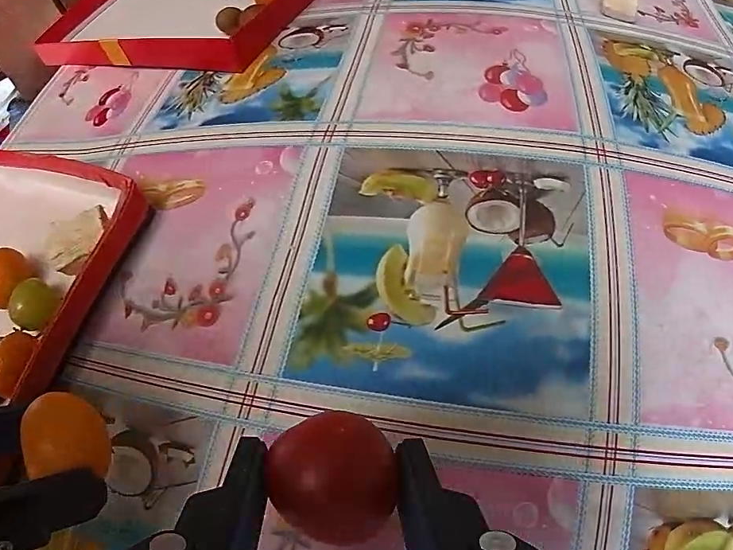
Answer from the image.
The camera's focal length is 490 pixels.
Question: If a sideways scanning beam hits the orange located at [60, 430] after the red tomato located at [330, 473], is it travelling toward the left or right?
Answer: left

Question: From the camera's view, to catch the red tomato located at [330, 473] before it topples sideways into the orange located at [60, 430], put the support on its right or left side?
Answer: left

